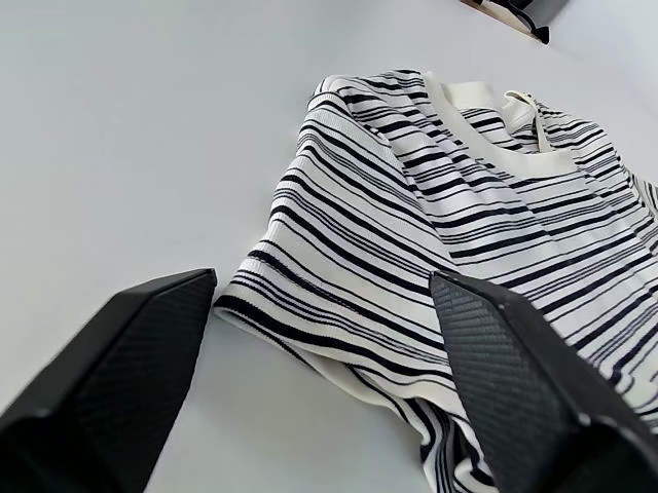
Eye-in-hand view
how much farther the surface at x=223, y=214 is than the surface at x=124, y=309 ... 5.3 cm
the surface at x=248, y=112 camera range ... 15.1 cm
the surface at x=326, y=297 vs the surface at x=463, y=98 farther ... The surface at x=463, y=98
the surface at x=633, y=248 observed depth ... 22.4 cm
camera depth of the surface at x=177, y=158 ... 12.1 cm
